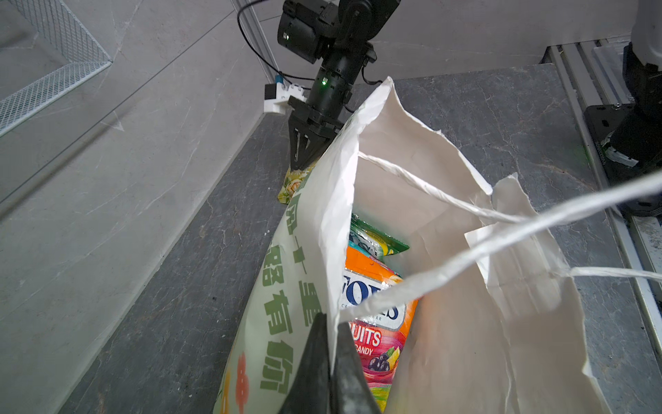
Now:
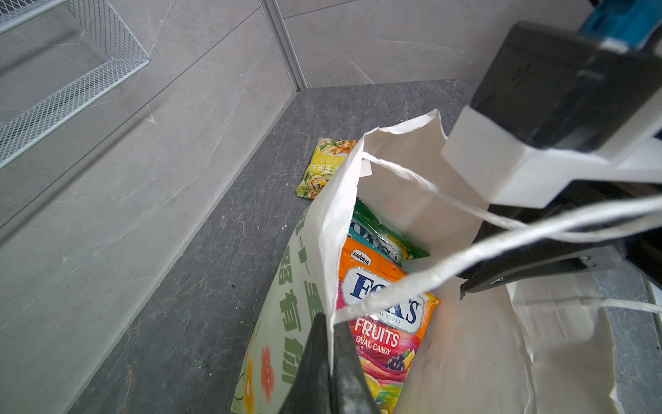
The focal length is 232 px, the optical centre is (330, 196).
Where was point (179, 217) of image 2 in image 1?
[154, 229]
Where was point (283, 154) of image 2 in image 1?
[264, 158]
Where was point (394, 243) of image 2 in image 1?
[374, 238]
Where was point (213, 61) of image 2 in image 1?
[187, 65]
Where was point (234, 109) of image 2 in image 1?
[212, 114]
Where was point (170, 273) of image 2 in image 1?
[146, 289]
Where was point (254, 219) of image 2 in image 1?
[235, 227]
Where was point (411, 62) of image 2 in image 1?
[390, 61]
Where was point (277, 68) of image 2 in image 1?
[255, 71]
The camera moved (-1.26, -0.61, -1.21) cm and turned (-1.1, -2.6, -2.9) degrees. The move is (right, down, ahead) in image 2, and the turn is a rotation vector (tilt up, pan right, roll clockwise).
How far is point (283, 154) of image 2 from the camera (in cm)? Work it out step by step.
Match in image 1: (264, 158)
Lens distortion: small
With the camera's turn undone = (264, 158) rotated by (1.1, 2.6, 2.9) degrees = (277, 151)
Shift in x = 277 - 283 = -6 px, too small to triangulate
Depth: about 59.8 cm
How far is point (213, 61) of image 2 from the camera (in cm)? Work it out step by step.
Match in image 1: (187, 65)
Lens distortion: small, but non-square pixels can throw off triangulation
Depth: about 54.6 cm
